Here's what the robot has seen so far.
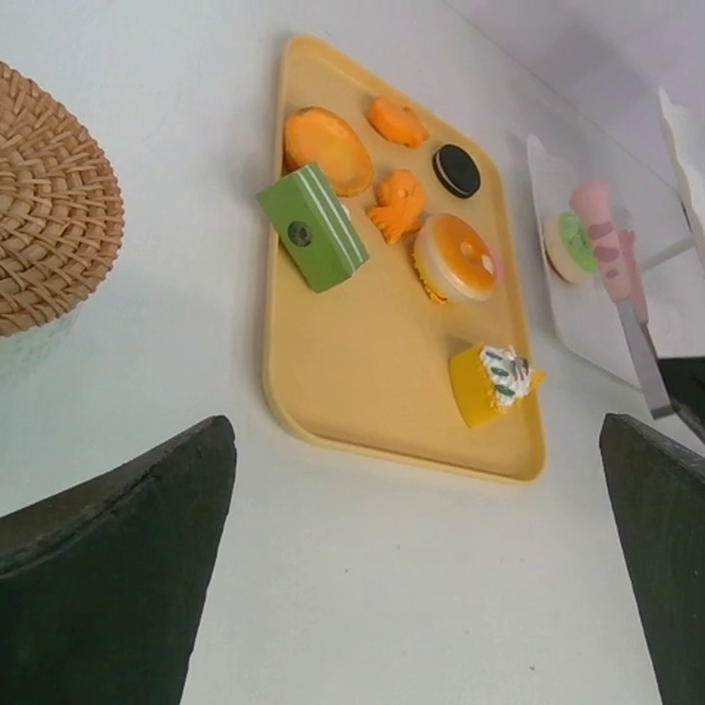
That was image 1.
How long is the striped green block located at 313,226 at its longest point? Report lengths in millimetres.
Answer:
66
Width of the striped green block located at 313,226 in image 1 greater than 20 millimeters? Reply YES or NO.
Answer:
YES
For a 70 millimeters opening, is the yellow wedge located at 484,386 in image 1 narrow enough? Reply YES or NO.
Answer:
YES
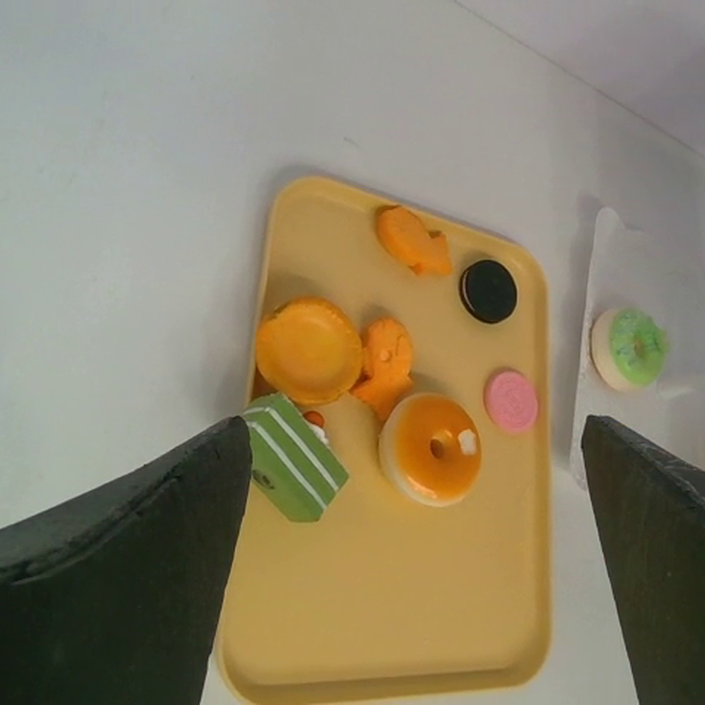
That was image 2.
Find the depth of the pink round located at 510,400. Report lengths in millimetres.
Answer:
454
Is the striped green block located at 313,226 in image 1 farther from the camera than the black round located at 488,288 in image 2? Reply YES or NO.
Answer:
NO
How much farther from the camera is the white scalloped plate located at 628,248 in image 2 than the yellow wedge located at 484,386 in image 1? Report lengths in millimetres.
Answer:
171
